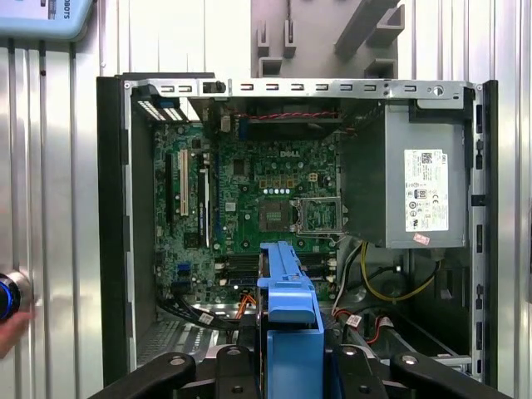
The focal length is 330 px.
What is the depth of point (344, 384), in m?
0.095
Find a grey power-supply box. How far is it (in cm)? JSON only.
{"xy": [403, 194], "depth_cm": 31.2}
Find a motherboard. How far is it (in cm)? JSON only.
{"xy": [231, 194], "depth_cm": 44.3}
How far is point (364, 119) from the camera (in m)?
0.353
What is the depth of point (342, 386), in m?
0.095
